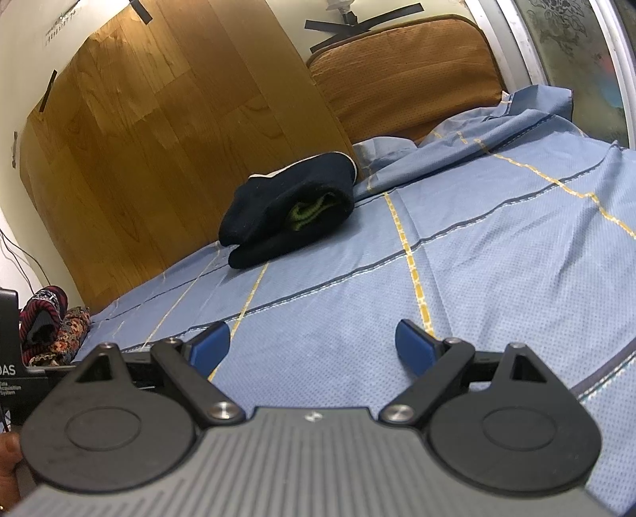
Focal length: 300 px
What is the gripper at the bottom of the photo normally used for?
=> It is normally used for grasping and holding objects.
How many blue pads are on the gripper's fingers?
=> There are two blue pads on the gripper's fingers.
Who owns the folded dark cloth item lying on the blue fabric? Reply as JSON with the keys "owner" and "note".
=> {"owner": null, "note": "The photo can't show who owns the folded dark cloth item."}
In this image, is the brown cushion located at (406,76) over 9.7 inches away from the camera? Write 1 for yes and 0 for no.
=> 1
